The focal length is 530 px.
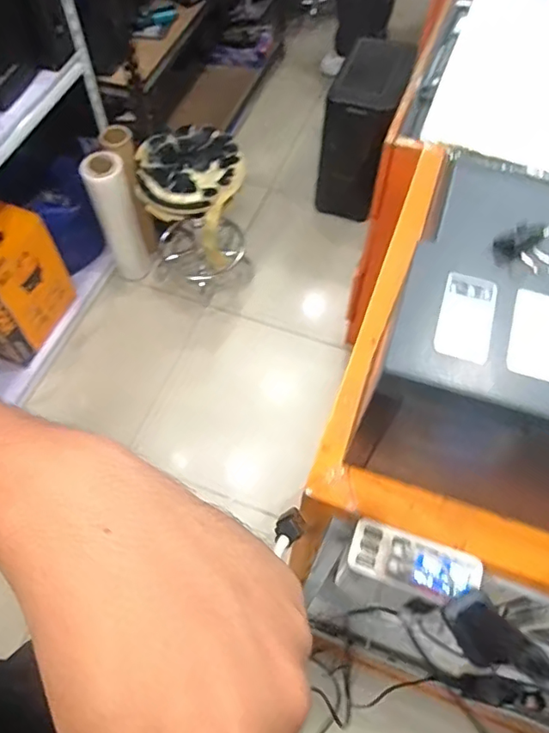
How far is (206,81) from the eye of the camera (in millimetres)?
2433

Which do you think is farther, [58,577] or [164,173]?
[164,173]

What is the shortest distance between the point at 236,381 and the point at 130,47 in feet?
3.288

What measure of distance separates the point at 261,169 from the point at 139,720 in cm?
233.2

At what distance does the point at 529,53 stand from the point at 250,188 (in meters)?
1.899

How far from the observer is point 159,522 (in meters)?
0.163

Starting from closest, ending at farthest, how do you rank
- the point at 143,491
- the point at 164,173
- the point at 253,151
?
the point at 143,491, the point at 164,173, the point at 253,151

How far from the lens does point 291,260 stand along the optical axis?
6.456ft

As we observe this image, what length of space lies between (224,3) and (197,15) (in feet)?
2.421

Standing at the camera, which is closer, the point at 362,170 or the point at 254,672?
the point at 254,672

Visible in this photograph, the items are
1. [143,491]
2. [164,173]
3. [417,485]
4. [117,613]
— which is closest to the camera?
[117,613]

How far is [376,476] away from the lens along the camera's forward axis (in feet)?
1.326

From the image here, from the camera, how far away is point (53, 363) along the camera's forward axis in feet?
5.922

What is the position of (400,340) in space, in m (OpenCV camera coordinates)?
(0.067, -0.013, 0.294)

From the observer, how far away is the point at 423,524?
39.2 cm

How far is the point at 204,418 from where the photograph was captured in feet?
5.611

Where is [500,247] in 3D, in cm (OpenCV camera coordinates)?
(13.2, -6.9, 32.8)

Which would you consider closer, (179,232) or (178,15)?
(178,15)

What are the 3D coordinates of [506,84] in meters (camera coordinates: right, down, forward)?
(0.163, -0.198, 0.401)

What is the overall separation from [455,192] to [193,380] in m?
1.433

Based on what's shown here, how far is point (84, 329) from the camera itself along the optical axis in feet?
6.181

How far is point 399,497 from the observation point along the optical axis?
0.400 meters

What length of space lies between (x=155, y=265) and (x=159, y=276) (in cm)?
3.9
